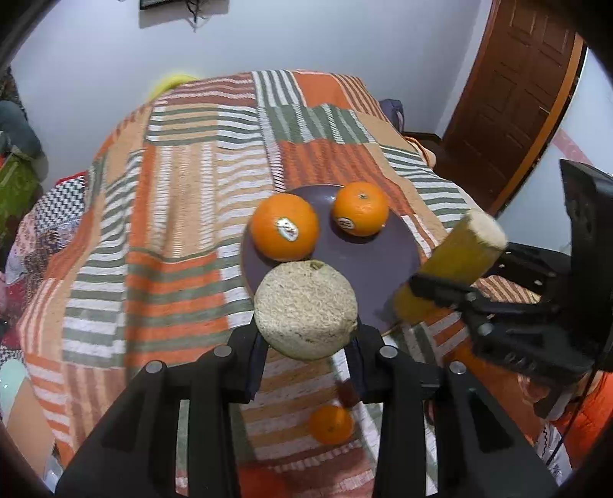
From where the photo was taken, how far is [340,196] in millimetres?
248

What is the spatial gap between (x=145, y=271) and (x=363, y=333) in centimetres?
20.7

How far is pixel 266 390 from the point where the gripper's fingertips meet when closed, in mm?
99

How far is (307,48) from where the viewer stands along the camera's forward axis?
91.6cm

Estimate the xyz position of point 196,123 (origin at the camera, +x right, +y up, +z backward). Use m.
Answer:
(-0.182, 0.203, -0.318)

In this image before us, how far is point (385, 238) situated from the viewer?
268mm

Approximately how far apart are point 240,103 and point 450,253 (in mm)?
430

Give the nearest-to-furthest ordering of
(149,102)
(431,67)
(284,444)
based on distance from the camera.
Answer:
(284,444)
(149,102)
(431,67)

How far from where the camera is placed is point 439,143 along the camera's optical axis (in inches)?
73.23

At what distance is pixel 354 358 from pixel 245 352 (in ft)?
0.136

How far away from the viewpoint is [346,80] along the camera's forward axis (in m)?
0.524

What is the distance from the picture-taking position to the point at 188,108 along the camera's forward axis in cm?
32.0

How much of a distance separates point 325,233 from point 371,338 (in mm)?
183

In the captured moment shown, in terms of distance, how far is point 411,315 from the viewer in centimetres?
17.0

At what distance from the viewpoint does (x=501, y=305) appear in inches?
3.80

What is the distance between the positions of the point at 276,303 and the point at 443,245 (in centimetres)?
11.2

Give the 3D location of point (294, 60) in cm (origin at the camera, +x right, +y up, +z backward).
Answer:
(-6.8, 99.2, -95.9)

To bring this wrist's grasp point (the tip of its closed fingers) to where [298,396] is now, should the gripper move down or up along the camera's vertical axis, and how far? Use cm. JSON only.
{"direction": "down", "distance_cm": 8.9}

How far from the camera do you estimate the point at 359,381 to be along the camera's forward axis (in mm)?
72

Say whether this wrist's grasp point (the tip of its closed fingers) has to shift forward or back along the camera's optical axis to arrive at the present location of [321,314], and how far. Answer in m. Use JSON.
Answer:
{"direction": "back", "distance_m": 0.039}

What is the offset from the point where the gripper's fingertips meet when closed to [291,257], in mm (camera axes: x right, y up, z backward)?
(-14, 26, -80)

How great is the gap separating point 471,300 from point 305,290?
3.77 inches

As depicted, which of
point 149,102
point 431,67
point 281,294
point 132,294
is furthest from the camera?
point 431,67

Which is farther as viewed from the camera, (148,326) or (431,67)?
(431,67)

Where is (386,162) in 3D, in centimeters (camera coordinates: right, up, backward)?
(14.2, 15.2, -38.7)

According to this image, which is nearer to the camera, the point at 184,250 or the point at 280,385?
the point at 280,385

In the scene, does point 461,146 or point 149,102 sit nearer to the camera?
point 149,102
